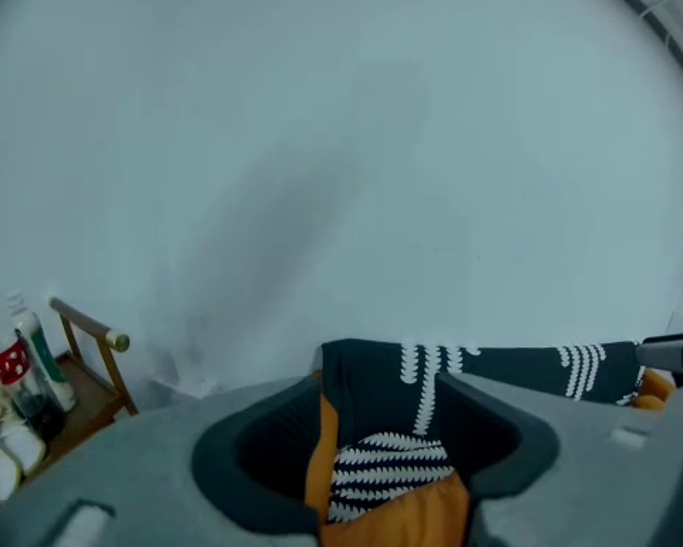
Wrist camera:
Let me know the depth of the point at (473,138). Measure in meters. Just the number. 0.423
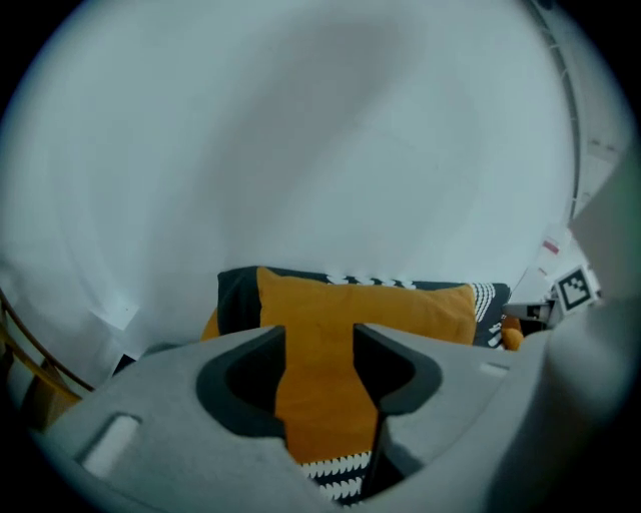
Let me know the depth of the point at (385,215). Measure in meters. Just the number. 0.274
